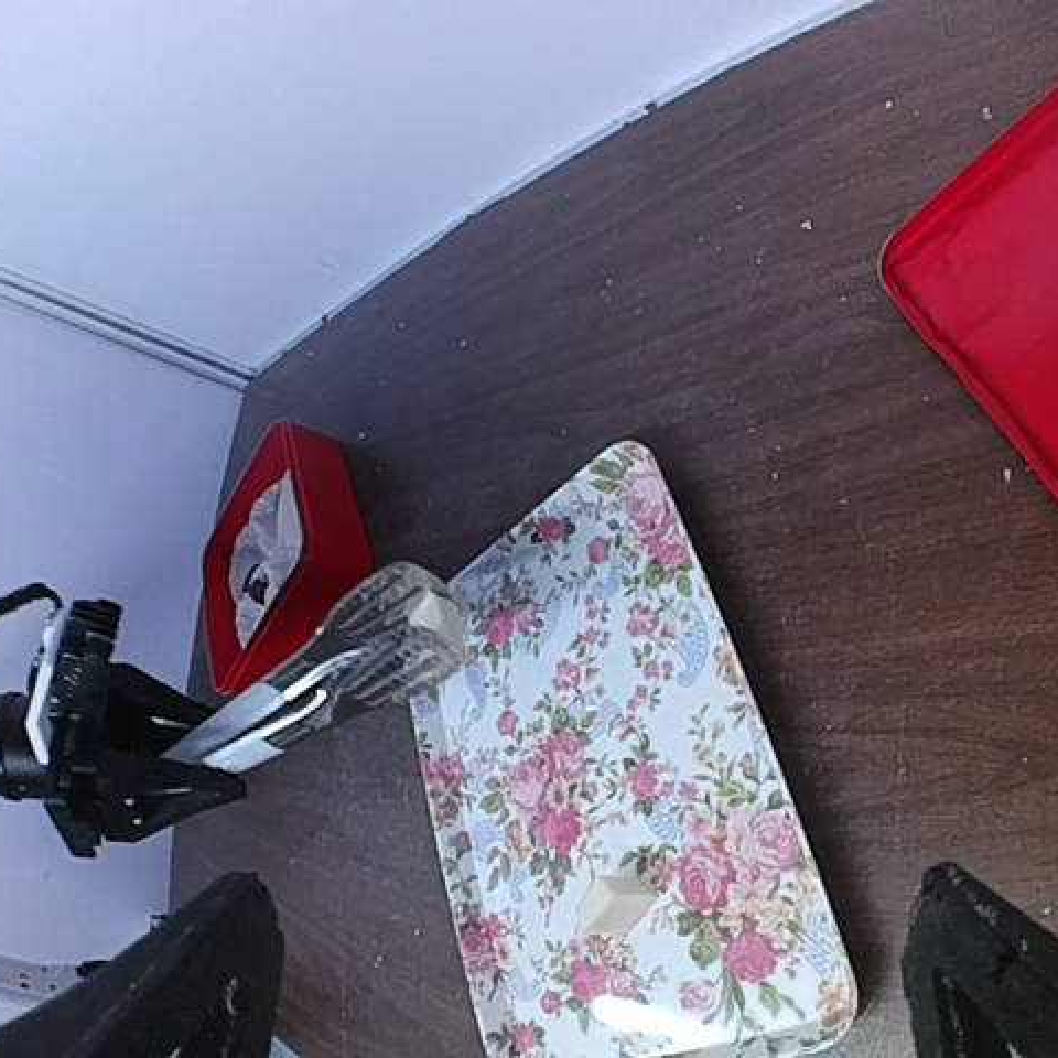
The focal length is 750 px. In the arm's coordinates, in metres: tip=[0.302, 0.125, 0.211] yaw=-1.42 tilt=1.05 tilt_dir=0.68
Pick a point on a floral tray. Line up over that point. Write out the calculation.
Floral tray: at (600, 748)
Spot straight below the gripper: (967, 845)
Error right in the picture ~ -0.167 m
Error up in the picture ~ 0.060 m
Picture right, in the arm's axes = (cos(yaw), sin(yaw)) = (cos(-1.42), sin(-1.42)) = (0.150, -0.989)
Picture up, in the arm's axes = (-sin(yaw), cos(yaw)) = (0.989, 0.150)
Move = error right * picture right + error up * picture up = -0.167 * (0.150, -0.989) + 0.060 * (0.989, 0.150) = (0.034, 0.174) m
New position = tip + move = (0.302, 0.125) + (0.034, 0.174) = (0.336, 0.299) m
Distance to move = sqrt(0.034**2 + 0.174**2) = 0.177 m
Lined up to begin with (within 0.02 m)? 0.177 >= 0.02, so no
